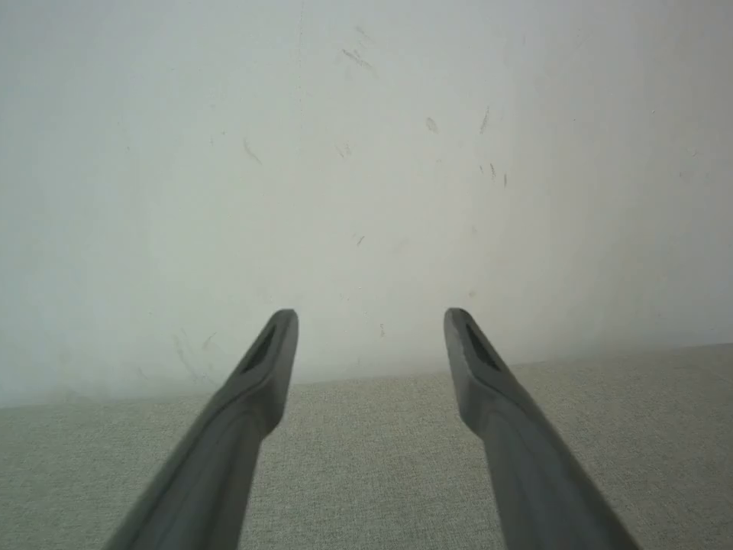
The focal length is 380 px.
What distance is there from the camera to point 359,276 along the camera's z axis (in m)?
0.484

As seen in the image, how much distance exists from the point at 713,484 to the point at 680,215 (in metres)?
0.407

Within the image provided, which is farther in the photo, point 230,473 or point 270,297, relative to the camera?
point 270,297

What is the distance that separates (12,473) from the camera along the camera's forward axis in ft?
0.965

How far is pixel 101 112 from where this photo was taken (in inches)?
15.04

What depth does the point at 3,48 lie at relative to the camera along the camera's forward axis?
354 millimetres

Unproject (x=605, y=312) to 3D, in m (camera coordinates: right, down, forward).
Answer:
(0.359, 0.056, 0.555)

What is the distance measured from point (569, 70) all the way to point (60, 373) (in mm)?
722

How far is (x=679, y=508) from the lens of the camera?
0.230 meters

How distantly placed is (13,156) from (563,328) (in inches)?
27.84

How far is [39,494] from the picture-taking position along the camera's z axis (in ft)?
0.899

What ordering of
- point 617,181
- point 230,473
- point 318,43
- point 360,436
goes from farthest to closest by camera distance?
point 617,181
point 318,43
point 360,436
point 230,473

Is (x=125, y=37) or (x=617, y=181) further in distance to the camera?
(x=617, y=181)

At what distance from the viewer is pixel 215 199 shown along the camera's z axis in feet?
1.403

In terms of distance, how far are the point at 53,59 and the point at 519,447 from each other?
50.2cm

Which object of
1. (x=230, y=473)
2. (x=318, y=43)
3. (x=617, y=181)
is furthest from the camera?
(x=617, y=181)

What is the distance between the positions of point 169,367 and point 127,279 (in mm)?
128

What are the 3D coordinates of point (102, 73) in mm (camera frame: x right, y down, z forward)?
(-259, -197, 370)

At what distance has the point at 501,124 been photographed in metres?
0.431

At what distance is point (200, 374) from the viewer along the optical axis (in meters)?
0.514

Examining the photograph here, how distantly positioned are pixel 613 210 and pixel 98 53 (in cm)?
62.0

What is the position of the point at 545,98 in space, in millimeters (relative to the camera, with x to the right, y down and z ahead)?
(208, -205, 426)

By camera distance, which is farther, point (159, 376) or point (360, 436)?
point (159, 376)
